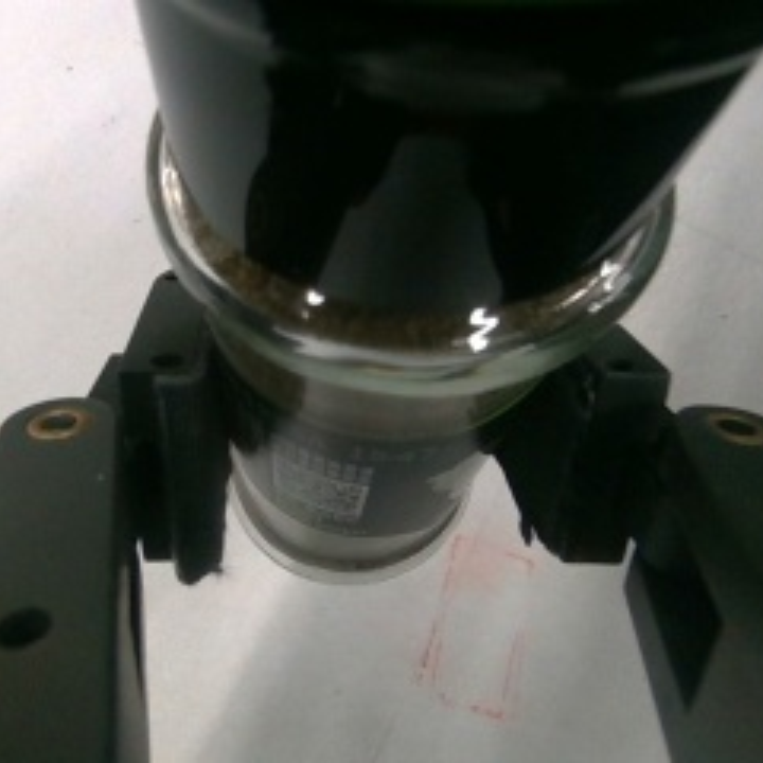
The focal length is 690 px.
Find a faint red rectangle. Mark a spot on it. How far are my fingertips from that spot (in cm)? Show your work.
Where the fingertips would meet: pixel (345, 351), depth ≈ 10.8 cm
Faint red rectangle: pixel (472, 662), depth ≈ 18.4 cm
Forward = object depth − fingertip depth = 18.4 − 10.8 = 7.6 cm
Right of the fingertips ≈ 3.7 cm
Down from the fingertips ≈ 8.0 cm
Distance = √(forward² + right² + down²) = √(7.6² + 3.7² + 8.0²) = 11.6 cm
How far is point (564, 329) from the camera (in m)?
0.069
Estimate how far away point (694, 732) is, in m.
0.067
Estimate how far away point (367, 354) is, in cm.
6.7
